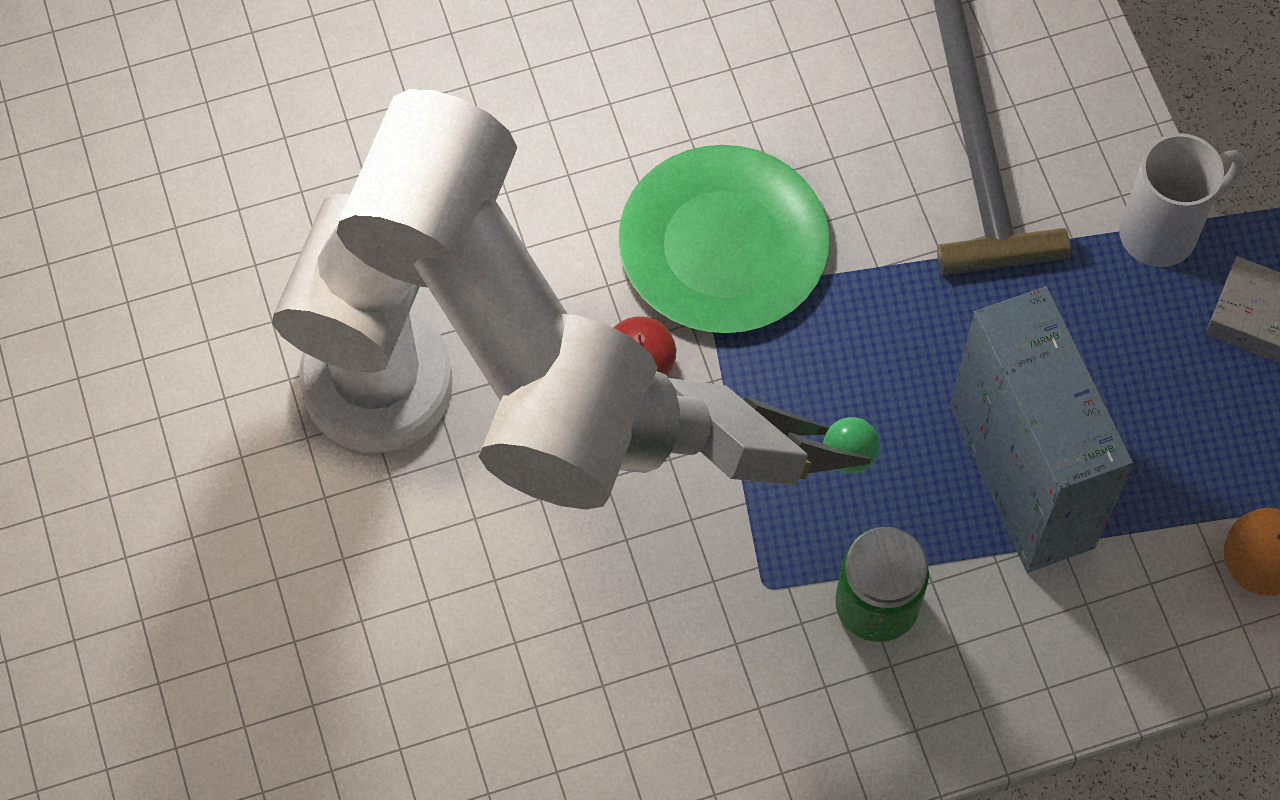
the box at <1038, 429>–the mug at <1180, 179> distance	0.36 meters
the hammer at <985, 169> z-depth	2.26 meters
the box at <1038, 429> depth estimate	1.99 meters
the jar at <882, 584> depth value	2.04 meters
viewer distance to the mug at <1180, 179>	2.24 meters
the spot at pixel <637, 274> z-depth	2.24 meters
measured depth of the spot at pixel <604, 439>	1.80 meters
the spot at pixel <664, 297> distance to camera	2.23 meters
